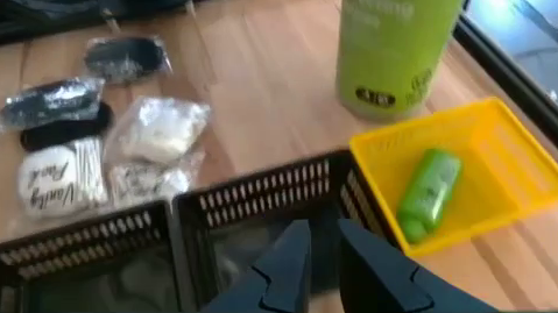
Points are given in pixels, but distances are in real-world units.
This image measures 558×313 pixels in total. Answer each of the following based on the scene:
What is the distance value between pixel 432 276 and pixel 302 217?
0.279 m

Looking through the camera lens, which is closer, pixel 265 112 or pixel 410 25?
pixel 410 25

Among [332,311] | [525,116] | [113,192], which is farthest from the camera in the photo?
[525,116]

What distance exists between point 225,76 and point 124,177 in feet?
0.572

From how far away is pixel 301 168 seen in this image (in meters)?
0.320

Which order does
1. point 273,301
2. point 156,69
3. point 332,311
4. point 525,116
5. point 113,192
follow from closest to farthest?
point 273,301 → point 332,311 → point 113,192 → point 525,116 → point 156,69

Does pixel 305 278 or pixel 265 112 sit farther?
pixel 265 112

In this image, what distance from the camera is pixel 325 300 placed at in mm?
302

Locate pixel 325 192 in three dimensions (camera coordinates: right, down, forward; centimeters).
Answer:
(4.3, 3.3, 34.8)

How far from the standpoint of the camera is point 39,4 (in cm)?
50.4

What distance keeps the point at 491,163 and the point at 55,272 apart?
0.403 m

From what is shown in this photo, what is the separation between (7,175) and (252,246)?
0.871 ft

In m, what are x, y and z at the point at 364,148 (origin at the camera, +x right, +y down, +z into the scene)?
(0.075, -0.007, 0.332)

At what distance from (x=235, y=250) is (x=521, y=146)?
26.7 centimetres

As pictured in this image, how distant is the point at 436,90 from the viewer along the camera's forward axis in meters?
0.433

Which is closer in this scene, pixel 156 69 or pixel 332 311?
pixel 332 311

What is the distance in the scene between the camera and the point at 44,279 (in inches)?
12.61

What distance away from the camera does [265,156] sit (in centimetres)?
38.9

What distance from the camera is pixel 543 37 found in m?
1.777

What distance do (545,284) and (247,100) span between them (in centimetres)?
33.5

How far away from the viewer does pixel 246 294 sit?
0.208ft

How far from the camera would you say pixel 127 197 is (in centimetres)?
34.4

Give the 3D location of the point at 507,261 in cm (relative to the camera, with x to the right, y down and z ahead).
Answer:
(19.4, 8.9, 31.1)
